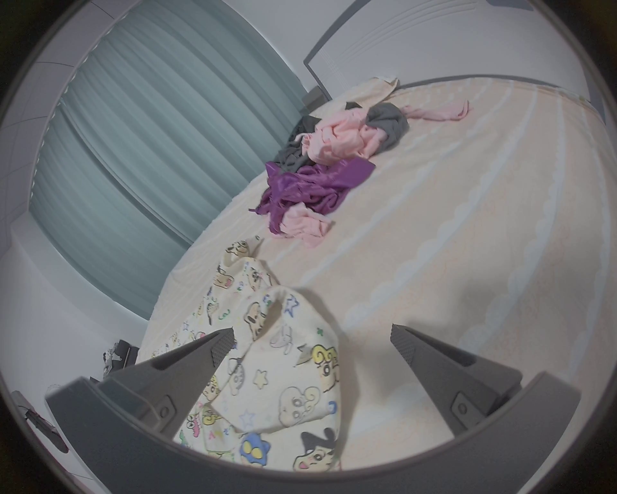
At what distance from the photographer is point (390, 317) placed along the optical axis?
0.393 ft

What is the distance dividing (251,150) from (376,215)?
140.0 cm

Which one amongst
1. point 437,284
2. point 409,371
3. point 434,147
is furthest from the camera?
point 434,147

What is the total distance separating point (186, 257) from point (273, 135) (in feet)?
3.895

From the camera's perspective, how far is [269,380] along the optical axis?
0.140 m

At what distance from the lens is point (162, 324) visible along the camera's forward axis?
50.8 centimetres

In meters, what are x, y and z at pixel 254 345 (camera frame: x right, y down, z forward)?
(-0.064, 0.117, 0.176)

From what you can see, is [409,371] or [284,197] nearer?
[409,371]

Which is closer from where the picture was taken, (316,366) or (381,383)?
(381,383)

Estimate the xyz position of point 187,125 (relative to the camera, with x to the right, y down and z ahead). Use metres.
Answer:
(-0.954, -0.958, 0.947)

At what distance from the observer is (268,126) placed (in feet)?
3.930

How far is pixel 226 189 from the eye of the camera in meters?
1.314

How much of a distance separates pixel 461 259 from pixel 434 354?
0.099 meters

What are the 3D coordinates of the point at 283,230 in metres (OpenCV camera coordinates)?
(-0.038, -0.025, 0.254)

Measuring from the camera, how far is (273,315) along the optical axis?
7.14 inches

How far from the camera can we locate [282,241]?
293mm

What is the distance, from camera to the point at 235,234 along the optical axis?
50.3 centimetres

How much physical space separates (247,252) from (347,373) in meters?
0.255

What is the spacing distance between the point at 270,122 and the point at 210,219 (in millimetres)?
1008

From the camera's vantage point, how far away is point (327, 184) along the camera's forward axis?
10.10 inches

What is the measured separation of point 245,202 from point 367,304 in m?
0.707

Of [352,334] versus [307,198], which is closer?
[352,334]

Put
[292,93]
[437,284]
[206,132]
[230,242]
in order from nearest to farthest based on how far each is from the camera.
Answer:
[437,284] < [230,242] < [206,132] < [292,93]
